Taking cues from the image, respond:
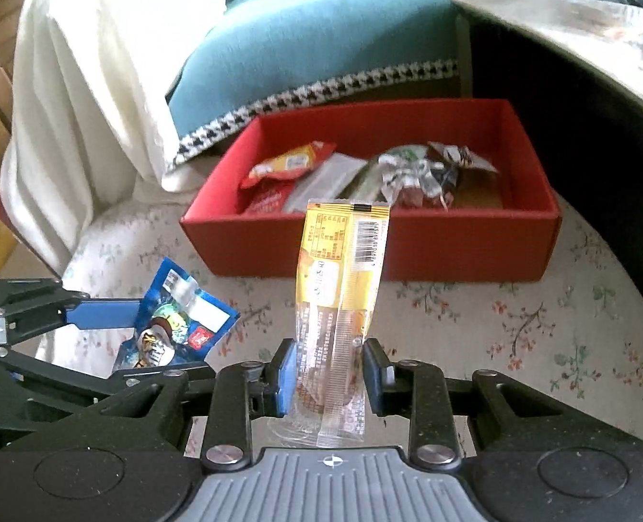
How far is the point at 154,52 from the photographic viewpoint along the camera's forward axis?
0.326m

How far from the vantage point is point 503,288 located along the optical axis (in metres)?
0.249

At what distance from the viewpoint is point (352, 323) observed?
144 millimetres

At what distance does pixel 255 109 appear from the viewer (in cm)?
38.4

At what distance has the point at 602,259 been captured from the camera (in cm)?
23.6

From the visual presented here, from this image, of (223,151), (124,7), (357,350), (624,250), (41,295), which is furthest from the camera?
(223,151)

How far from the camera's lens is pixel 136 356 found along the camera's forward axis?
0.594ft

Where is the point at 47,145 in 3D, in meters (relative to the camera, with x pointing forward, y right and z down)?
(0.362, -0.374, -0.158)

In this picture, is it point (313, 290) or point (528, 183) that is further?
point (528, 183)

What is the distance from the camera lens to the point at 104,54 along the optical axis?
0.961 ft

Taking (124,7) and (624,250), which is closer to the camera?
(624,250)

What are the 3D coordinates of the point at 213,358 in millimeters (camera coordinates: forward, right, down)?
(269, -87, 78)

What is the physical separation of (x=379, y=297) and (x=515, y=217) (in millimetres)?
119

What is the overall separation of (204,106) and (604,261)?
43.3cm

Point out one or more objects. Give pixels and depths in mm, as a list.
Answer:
- blue packet (179,320): 183 mm
- white cloth (94,62): 289 mm
- floral cloth (572,316): 218 mm

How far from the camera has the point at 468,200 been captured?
313mm

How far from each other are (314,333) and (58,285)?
0.545 feet

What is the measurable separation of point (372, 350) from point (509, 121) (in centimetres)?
29.5
